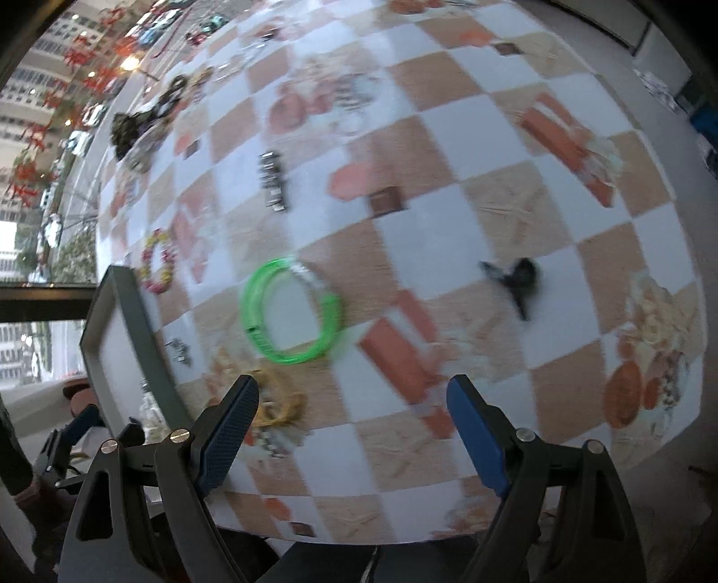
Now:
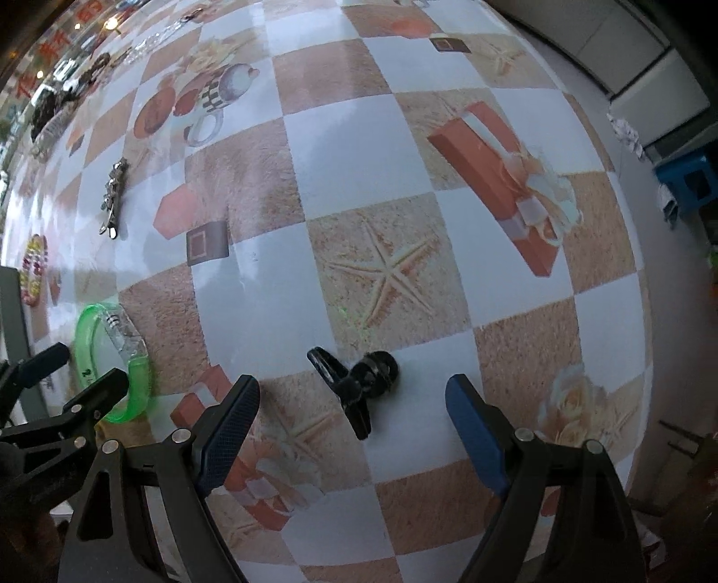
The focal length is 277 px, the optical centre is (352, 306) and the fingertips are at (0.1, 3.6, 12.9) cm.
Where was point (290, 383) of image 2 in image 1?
[465, 293]
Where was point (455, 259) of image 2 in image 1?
[555, 200]
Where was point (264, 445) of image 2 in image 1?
[447, 348]
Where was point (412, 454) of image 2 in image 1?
[552, 340]
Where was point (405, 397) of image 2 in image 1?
[542, 293]
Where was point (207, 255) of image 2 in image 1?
[389, 209]
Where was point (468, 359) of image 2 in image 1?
[575, 264]
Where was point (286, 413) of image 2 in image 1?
[464, 317]
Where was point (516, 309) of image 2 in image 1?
[596, 230]
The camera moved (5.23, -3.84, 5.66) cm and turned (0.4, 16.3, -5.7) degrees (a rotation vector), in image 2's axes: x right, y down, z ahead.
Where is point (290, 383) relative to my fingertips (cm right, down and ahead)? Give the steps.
In image 1: (465, 293)
Lens distortion: too large to triangulate
Depth by eye ≈ 12.2 cm
Right of the camera ≈ -2.9 cm
Down from the camera ≈ 3.6 cm
Offset = (right, down, depth) − fingertips = (-2.9, 3.6, 12.2) − (0.1, 3.6, 12.9) = (-3.0, 0.0, -0.7) cm
Would closing now pinch that exact spot? maybe
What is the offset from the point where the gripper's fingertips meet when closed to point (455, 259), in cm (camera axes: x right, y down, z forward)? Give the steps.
In image 1: (555, 200)
Lens distortion: too large to triangulate
Depth by eye ≈ 11.9 cm
Right of the camera ≈ 4.7 cm
Down from the camera ≈ -2.1 cm
Offset = (right, down, depth) − fingertips = (4.7, -2.1, 11.9) − (0.1, 3.6, 12.9) = (4.6, -5.7, -1.0) cm
Would closing now pinch that exact spot? no
